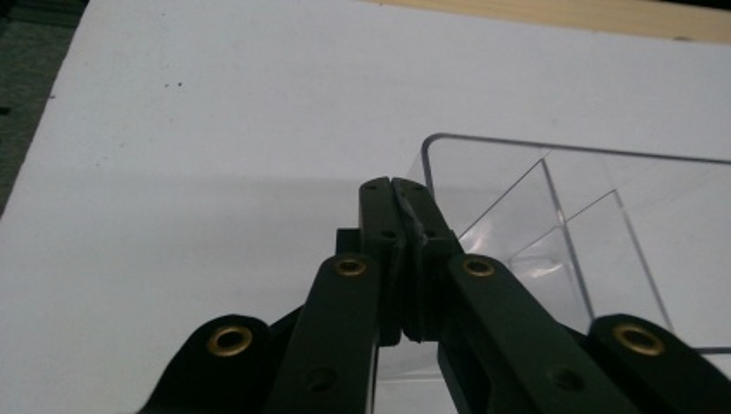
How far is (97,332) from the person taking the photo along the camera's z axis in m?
0.16

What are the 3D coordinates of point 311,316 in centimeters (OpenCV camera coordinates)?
(-0.9, 1.8, 6.2)

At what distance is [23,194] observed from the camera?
17.6 cm

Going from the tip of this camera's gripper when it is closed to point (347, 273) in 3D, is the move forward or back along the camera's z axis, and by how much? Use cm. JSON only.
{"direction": "back", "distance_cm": 3.8}

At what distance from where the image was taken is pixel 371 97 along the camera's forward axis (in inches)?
9.74

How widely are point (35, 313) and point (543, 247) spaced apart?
0.838 feet

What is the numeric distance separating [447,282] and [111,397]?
0.15 m

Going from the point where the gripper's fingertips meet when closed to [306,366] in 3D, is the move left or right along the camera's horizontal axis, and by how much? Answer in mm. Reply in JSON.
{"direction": "left", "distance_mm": 18}

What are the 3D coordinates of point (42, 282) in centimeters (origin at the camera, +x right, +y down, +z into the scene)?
(-14.0, 3.2, 16.1)

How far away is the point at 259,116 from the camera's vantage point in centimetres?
22.3

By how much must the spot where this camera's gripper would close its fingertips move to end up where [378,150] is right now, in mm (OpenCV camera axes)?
(-2, -36, 117)

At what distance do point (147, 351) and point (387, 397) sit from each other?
10.6 cm

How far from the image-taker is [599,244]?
229 millimetres

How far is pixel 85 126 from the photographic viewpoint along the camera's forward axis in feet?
0.65

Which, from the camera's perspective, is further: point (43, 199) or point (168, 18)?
point (168, 18)

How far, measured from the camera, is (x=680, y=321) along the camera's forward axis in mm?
213

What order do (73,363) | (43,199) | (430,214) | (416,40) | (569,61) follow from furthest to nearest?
1. (569,61)
2. (416,40)
3. (43,199)
4. (73,363)
5. (430,214)

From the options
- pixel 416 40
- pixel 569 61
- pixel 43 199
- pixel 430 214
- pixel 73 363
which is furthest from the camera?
pixel 569 61

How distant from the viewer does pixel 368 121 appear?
23.8 cm

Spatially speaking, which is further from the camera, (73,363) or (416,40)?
(416,40)

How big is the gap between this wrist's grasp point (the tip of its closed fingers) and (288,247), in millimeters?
95

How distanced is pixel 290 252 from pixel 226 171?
58 mm

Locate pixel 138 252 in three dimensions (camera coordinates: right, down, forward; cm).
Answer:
(-10.7, 2.1, 17.5)

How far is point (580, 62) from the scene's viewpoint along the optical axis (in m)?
0.31

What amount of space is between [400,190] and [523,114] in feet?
0.66

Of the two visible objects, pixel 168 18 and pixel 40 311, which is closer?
pixel 40 311

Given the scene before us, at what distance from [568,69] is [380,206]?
0.28m
